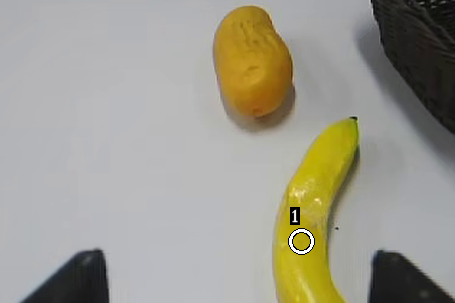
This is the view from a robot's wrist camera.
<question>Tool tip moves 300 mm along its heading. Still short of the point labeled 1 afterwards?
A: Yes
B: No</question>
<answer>B: No</answer>
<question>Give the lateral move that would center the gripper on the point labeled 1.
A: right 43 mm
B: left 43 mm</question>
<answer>A: right 43 mm</answer>
